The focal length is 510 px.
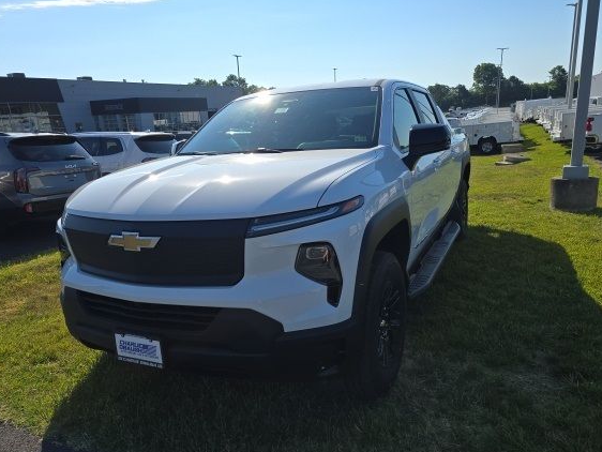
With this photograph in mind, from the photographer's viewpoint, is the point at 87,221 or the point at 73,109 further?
the point at 73,109

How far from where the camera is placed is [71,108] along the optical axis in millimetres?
47061

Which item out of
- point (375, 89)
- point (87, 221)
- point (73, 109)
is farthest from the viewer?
point (73, 109)

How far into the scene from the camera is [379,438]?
259 centimetres

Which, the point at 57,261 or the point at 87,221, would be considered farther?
the point at 57,261

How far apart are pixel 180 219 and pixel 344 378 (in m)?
1.15

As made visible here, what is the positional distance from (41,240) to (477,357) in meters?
6.82

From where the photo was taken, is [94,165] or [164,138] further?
[164,138]

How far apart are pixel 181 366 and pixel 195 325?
239 mm

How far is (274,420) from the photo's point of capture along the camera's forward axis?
2.77 metres

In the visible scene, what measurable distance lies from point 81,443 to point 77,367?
0.88 meters

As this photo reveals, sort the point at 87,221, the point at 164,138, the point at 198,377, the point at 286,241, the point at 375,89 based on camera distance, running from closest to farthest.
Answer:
1. the point at 286,241
2. the point at 87,221
3. the point at 198,377
4. the point at 375,89
5. the point at 164,138

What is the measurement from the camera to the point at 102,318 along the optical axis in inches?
105

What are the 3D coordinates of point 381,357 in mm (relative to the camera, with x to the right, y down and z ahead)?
(455, 739, 2848)

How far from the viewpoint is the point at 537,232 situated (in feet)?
21.6

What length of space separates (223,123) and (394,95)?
1.38 m

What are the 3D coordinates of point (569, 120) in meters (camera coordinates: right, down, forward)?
(8.30, -3.26, 15.87)

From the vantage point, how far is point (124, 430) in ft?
9.02

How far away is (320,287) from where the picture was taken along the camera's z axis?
2304 millimetres

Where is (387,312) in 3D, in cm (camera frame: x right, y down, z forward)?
(50, 50, 292)

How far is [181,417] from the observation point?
9.27 feet

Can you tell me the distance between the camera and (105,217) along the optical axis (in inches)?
101

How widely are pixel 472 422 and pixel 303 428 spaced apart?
91cm
